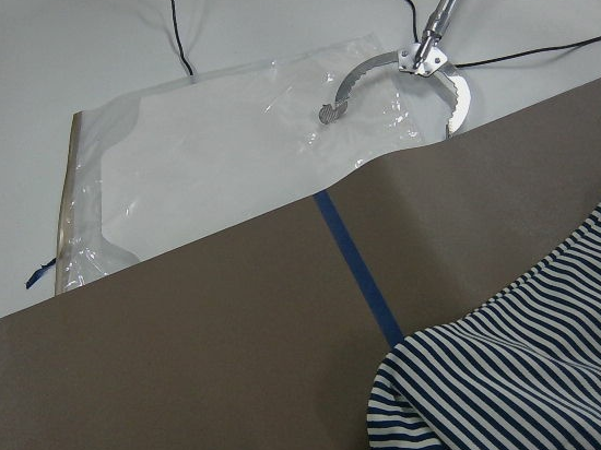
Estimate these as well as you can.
what is distance of the spot at pixel (x=376, y=310) to the camera
Report lengths in inches. Leave out the unit. Answer: 12.0
Would you say the spot at pixel (x=576, y=443) sits under 7 inches away from the camera? (yes/no) Answer: No.
How far are the spot at pixel (x=508, y=433) and the spot at pixel (x=3, y=66) from each other? Report lengths in inches. Leave out the unit. Answer: 29.1
Give me the range from the camera to the spot at pixel (x=86, y=177). Report lengths in inches. Leave out the unit. Answer: 21.2
Tell me the depth offset from the spot at pixel (x=508, y=433) to the spot at pixel (x=3, y=66). Report lengths in inches. Leave out the unit. Answer: 17.5
how far away is the spot at pixel (x=413, y=23) from the camera in this shot
Report lengths in inches. Leave out the unit. Answer: 24.0
